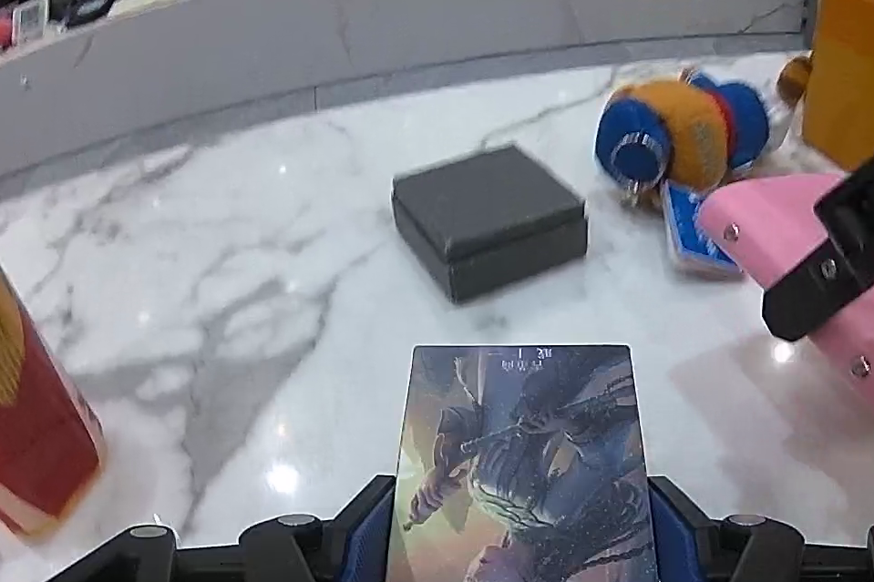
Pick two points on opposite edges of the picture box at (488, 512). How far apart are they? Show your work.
Physical span ≈ 5.0 cm
Opposite edges: (392, 516), (649, 508)
Span in pixels = √((649 - 392)² + (516 - 508)²) = 257 px
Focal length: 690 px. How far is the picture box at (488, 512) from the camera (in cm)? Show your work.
Depth = focal length · physical span / span in pixels = 690 · 5.0 / 257 = 13.4 cm
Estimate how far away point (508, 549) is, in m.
0.12
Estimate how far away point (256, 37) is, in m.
1.39
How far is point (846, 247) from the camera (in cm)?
13.6
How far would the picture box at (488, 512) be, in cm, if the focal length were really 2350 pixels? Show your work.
Depth = focal length · physical span / span in pixels = 2350 · 5.0 / 257 = 45.7 cm
